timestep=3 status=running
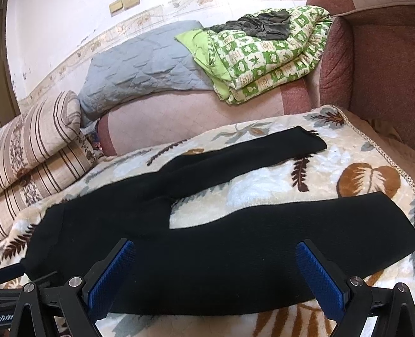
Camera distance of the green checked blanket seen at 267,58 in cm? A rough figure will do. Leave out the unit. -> 45
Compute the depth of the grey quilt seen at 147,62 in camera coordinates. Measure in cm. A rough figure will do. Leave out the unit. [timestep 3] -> 57
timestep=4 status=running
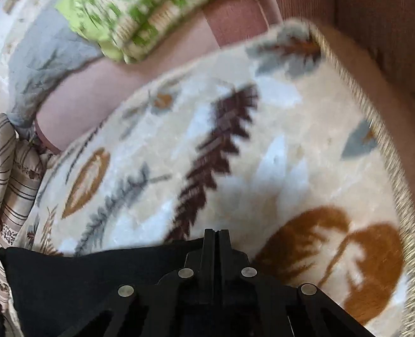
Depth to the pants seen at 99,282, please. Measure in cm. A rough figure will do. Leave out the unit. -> 16
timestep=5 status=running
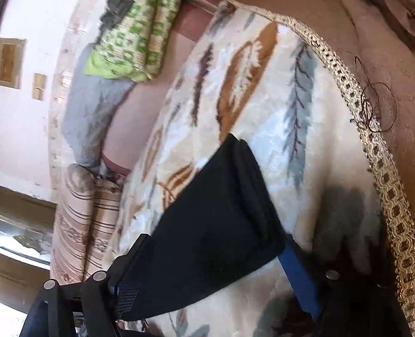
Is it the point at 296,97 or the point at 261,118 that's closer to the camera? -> point at 296,97
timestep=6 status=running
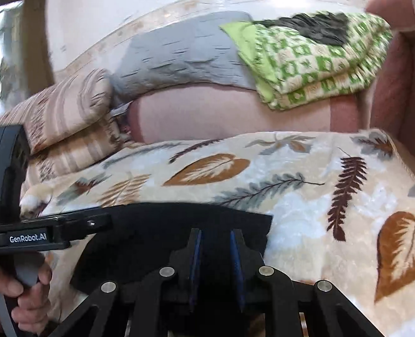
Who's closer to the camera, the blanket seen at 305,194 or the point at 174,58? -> blanket seen at 305,194
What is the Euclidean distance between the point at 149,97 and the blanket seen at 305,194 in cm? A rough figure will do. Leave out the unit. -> 61
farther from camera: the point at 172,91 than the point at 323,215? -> Yes.
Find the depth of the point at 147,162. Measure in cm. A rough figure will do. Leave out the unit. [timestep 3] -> 49
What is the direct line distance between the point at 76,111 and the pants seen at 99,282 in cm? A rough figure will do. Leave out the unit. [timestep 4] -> 47
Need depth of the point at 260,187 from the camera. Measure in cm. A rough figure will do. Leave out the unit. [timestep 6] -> 29
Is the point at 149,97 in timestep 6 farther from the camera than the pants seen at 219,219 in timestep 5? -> Yes.
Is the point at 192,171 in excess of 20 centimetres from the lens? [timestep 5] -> Yes.
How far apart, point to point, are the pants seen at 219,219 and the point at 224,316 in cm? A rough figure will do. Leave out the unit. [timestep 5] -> 9
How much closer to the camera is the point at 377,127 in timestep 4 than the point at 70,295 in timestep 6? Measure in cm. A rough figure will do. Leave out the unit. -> 3
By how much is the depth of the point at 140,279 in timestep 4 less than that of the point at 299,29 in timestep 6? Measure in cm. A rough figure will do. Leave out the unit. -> 23
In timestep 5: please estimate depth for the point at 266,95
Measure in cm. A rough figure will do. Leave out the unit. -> 17
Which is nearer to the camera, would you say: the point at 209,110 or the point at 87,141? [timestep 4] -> point at 209,110
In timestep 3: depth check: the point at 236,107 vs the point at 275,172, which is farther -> point at 236,107
